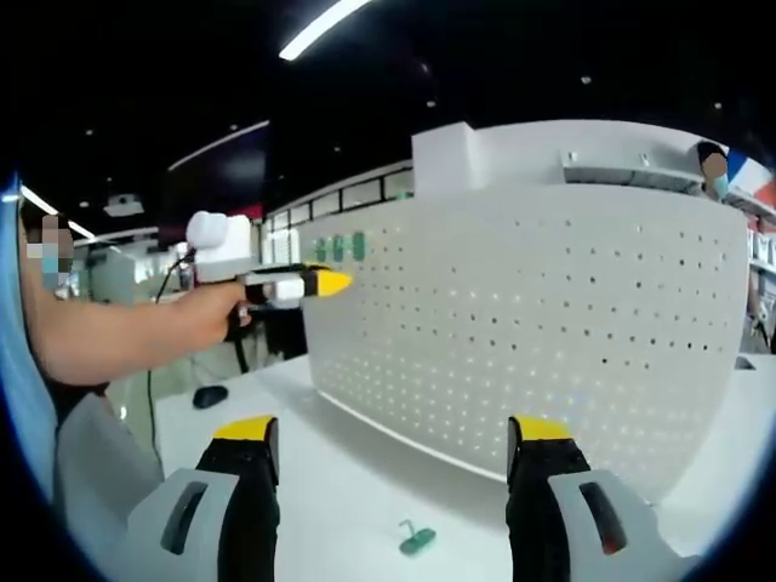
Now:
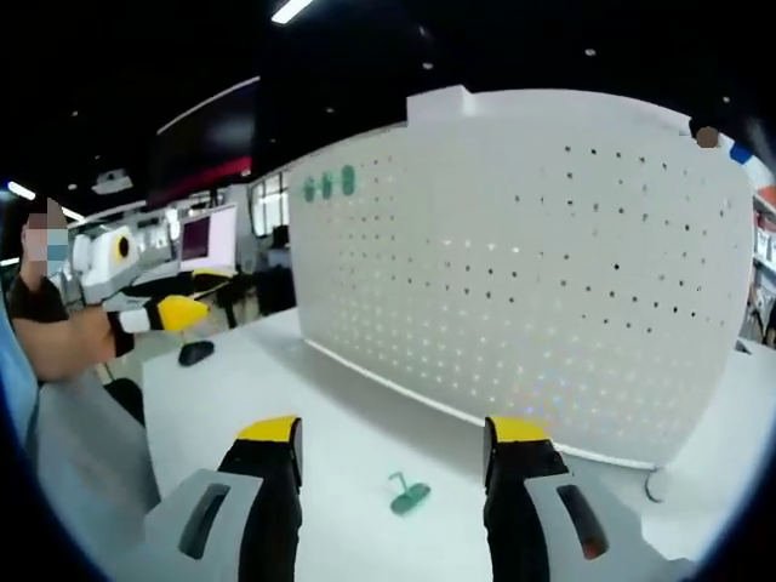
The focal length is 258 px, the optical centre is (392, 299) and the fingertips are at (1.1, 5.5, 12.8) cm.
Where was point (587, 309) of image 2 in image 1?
[587, 351]
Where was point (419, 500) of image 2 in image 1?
[426, 542]
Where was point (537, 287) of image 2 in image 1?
[539, 334]
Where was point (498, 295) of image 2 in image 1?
[502, 342]
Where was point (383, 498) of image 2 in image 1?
[392, 542]
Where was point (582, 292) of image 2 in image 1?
[582, 336]
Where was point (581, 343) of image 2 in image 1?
[583, 383]
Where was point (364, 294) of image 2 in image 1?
[374, 346]
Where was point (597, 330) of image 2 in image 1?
[597, 370]
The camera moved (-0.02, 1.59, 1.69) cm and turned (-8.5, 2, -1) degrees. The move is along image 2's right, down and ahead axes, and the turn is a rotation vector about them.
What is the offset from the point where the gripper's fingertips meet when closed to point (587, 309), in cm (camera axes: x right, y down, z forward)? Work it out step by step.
Match in image 1: (587, 351)
Lens distortion: too large to triangulate
Depth by eye ≈ 19.1 cm
Right of the camera ≈ 18.2 cm
Down from the camera ≈ 0.9 cm
Offset = (right, down, depth) − fingertips = (18.2, 0.9, 19.1) − (1.1, 5.5, 12.8) = (17.1, -4.6, 6.3) cm
Between the fingers? no
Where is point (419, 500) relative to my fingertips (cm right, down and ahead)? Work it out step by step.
Match in image 1: (426, 542)
Lens distortion: too large to triangulate
Depth by eye ≈ 19.6 cm
Right of the camera ≈ 2.6 cm
Down from the camera ≈ 19.7 cm
Offset = (right, down, depth) − fingertips = (2.6, 19.7, 19.6) − (1.1, 5.5, 12.8) = (1.5, 14.2, 6.8) cm
Between the fingers? no
